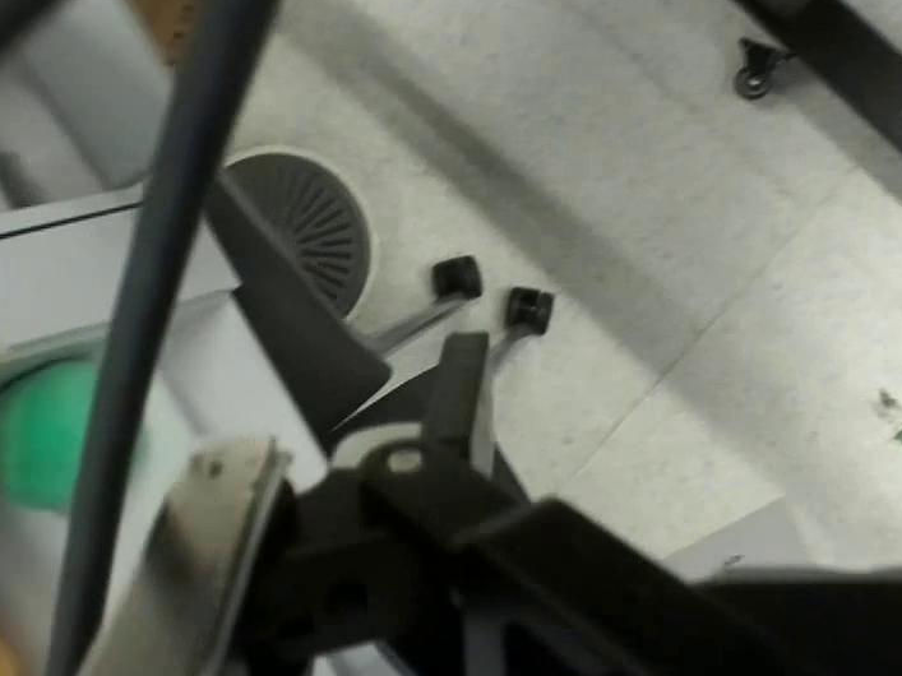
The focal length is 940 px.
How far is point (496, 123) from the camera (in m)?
1.087
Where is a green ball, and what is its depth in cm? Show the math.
Pixel: (40, 410)
Edges: (22, 504), (49, 365)
Span in pixels = sqrt((49 - 22)^2 + (504 - 365)^2) = 142 px
True span: about 6.1 cm
Depth = focal length * true span / span in pixels = 940 * 6.1 / 142 = 40.4 cm
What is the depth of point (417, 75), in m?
1.090
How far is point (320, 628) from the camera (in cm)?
10.3
